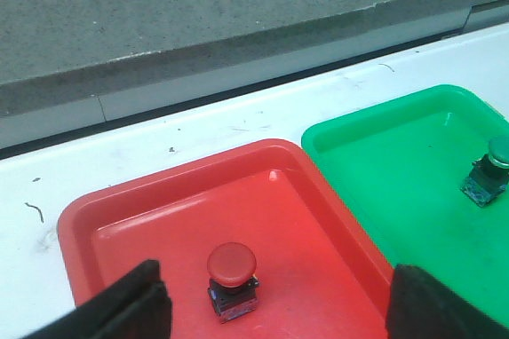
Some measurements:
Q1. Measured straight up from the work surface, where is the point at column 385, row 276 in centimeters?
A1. Its height is 3.3 cm.

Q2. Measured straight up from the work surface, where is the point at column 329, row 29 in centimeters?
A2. Its height is 7.4 cm.

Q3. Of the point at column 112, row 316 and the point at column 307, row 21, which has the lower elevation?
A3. It's the point at column 307, row 21.

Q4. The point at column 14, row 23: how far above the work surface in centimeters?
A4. Its height is 9.7 cm.

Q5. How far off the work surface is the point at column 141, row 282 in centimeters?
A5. It's 29.0 cm up.

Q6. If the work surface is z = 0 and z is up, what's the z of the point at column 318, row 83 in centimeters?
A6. It's 0.0 cm up.

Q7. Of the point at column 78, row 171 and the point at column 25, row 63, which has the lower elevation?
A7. It's the point at column 78, row 171.

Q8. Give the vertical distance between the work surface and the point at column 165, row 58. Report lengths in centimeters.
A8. Its height is 8.3 cm.

